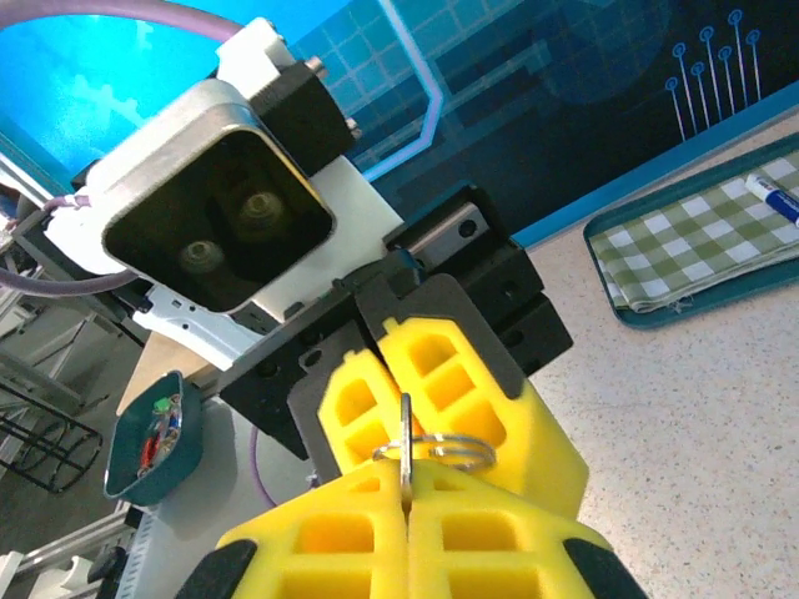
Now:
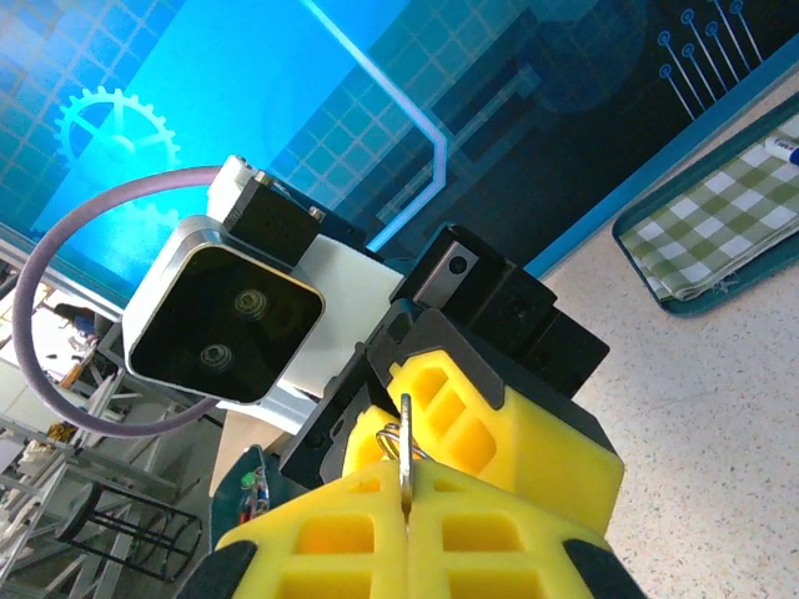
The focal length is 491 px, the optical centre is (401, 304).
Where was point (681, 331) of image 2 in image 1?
[628, 341]
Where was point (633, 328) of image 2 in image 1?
[583, 329]
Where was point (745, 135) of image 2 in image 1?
[729, 167]
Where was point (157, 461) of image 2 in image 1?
[65, 369]
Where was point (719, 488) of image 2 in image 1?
[632, 495]
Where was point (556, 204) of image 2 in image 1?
[535, 191]
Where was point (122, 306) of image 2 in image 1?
[54, 192]
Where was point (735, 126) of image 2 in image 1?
[722, 156]
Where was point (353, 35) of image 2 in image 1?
out of view
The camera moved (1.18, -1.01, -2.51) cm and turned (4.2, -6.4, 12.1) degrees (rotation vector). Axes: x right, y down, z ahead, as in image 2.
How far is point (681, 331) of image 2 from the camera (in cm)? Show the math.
In image 1: (628, 341)
Lens distortion: small
Corrected for the turn = (628, 341) rotated by (-4.2, 6.4, -12.1) degrees = (706, 323)
Parallax in x = 706 - 681 = 25 px
Pixels from centre = 706 - 401 = 305 px
Depth = (focal length · move right - pixels from centre · move ahead) / parallax = (491 · 1.18 - 305 · (-2.51)) / 25 = (579.38 - (-765.55)) / 25 = 1344.93 / 25 = 53.8 cm
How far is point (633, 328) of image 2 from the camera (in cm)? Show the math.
In image 1: (583, 329)
Lens distortion: small
Corrected for the turn = (583, 329) rotated by (-4.2, 6.4, -12.1) degrees = (654, 320)
Parallax in x = 654 - 633 = 21 px
Pixels from centre = 654 - 401 = 253 px
Depth = (focal length · move right - pixels from centre · move ahead) / parallax = (491 · 1.18 - 253 · (-2.51)) / 21 = (579.38 - (-635.03)) / 21 = 1214.41 / 21 = 57.8 cm
